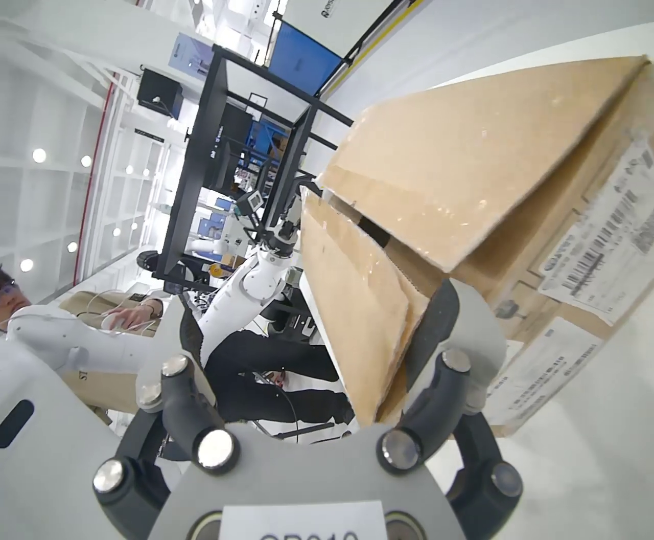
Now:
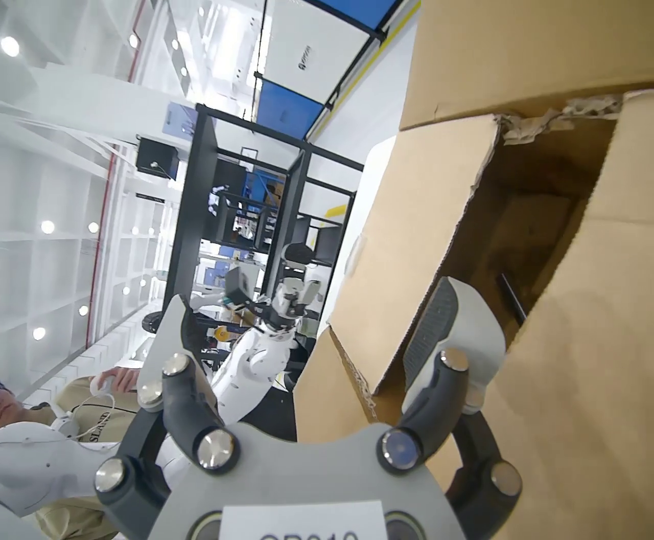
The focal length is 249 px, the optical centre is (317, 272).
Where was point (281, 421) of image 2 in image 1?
[261, 347]
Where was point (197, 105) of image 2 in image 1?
[213, 46]
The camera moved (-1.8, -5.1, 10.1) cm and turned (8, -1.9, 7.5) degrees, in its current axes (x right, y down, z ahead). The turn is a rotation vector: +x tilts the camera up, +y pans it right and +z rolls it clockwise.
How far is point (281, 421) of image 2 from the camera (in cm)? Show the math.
Same point in image 1: (261, 347)
Lens distortion: small
Corrected for the turn = (261, 347) rotated by (-8, 1.9, -7.5) degrees = (280, 393)
Shift in y = 393 - 421 = -28 px
Pixels from centre = 393 - 272 = 121 px
Depth = (focal length × move down - pixels from centre × move ahead) / shift = (249 × (-5.1) - 121 × 10.1) / (-28) = (-1269.9 - 1222.1) / (-28) = -2492 / (-28) = 89.0 cm
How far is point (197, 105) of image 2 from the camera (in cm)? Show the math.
Same point in image 1: (213, 46)
Lens distortion: too large to triangulate
Depth ≈ 70.1 cm
